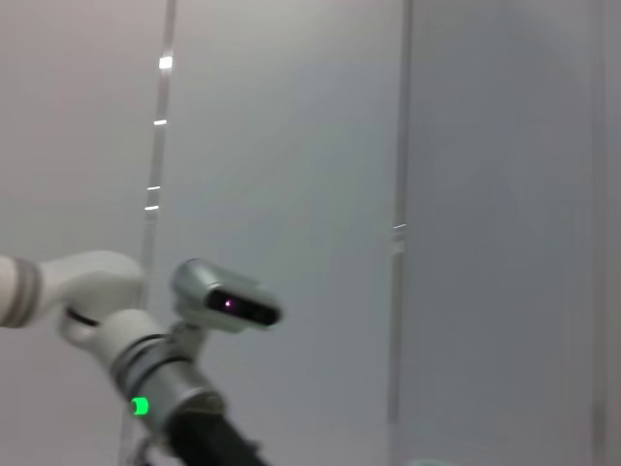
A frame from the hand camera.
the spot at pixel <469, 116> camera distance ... 84.1 centimeters.
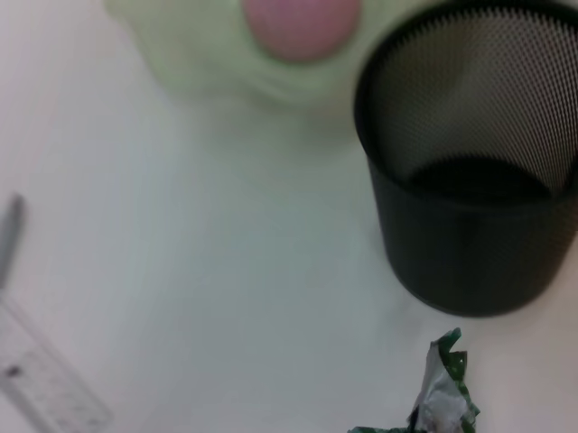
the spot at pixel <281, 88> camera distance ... 31.1 centimeters.
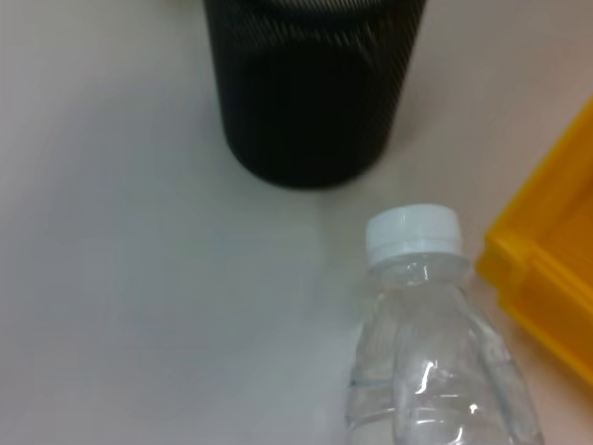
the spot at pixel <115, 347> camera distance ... 23.7 centimeters.
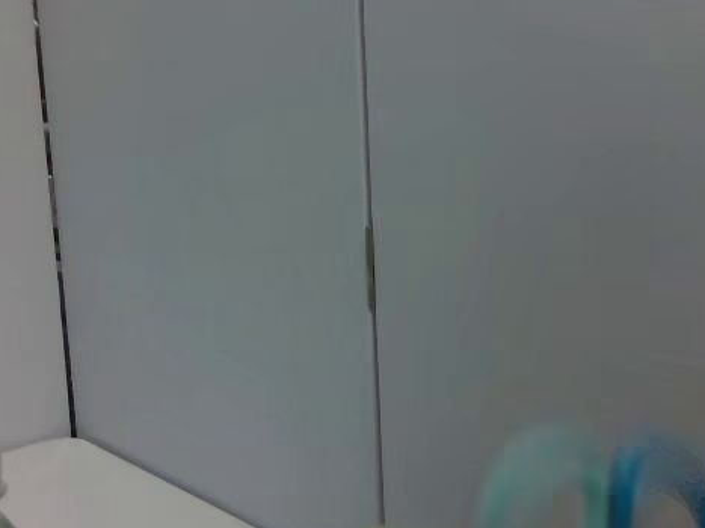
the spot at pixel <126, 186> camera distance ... 68.7 centimeters.
